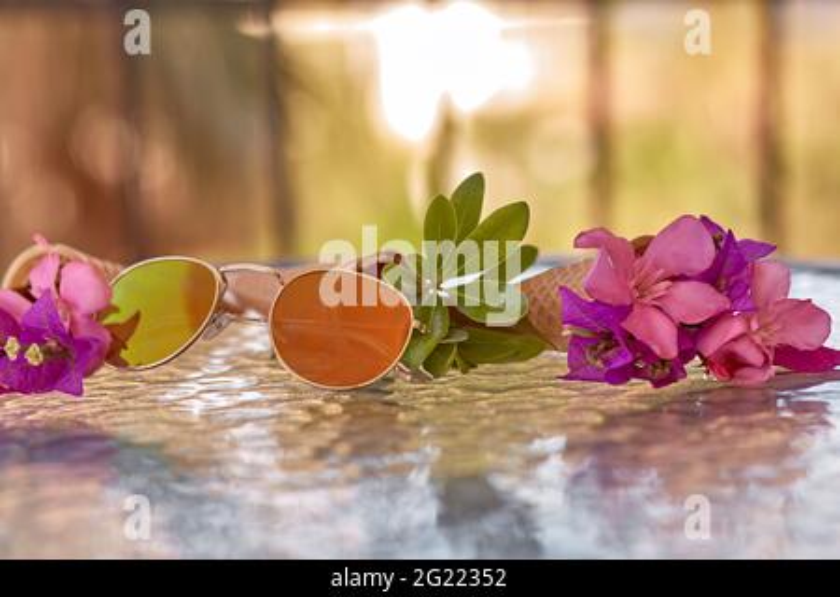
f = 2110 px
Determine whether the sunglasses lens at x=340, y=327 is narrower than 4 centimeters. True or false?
false

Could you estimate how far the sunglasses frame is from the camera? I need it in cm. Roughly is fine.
89 centimeters

